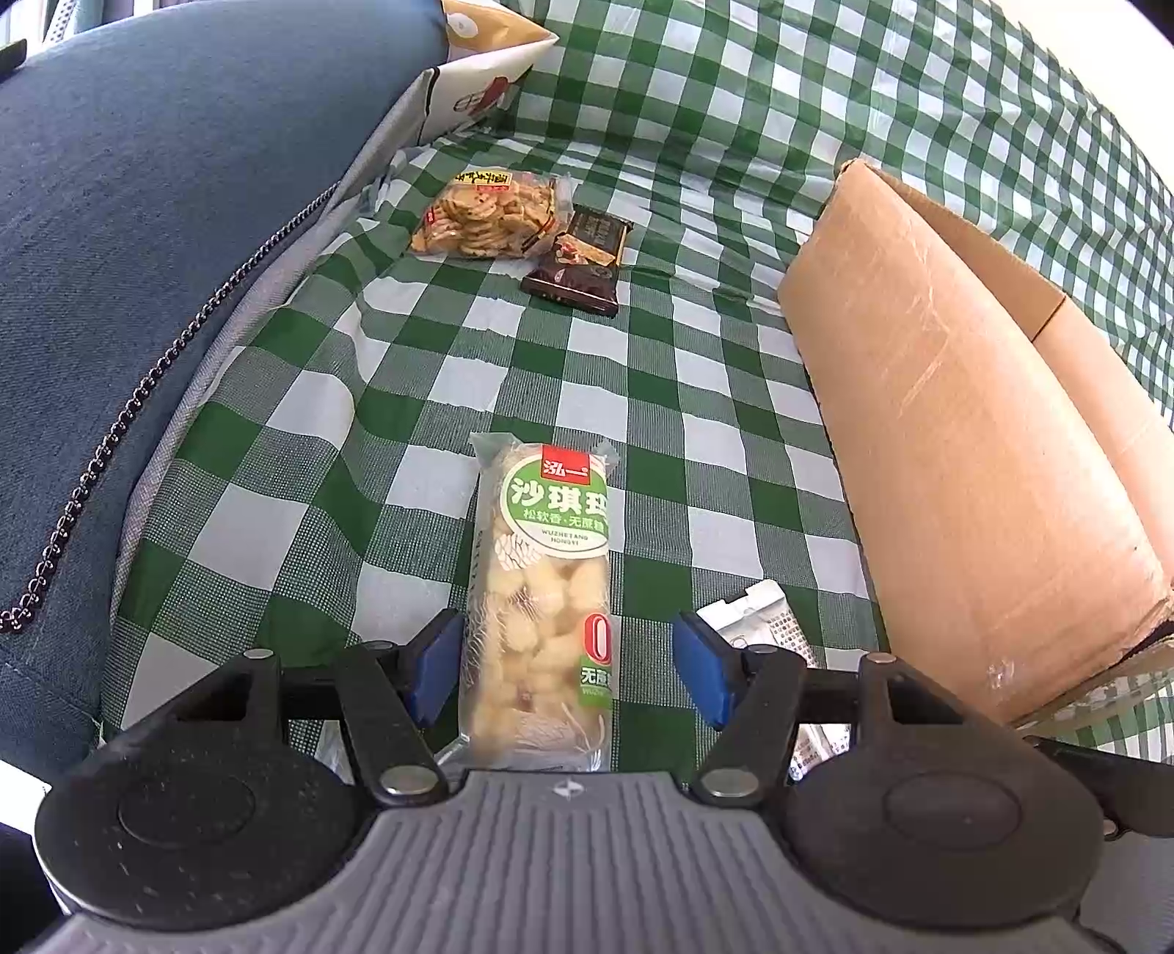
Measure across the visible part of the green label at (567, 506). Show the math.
Real size ~ 3.3 cm
Opposite edges: (500, 506), (607, 506)
Size in the image = 607 - 500 = 107 px
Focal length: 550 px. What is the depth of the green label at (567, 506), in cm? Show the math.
Depth = focal length * real size / size in the image = 550 * 3.3 / 107 = 17.0 cm
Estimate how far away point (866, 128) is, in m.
0.436
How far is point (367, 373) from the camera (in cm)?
23.1
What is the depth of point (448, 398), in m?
0.235
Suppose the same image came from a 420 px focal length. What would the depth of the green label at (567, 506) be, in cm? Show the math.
Depth = focal length * real size / size in the image = 420 * 3.3 / 107 = 13.0 cm
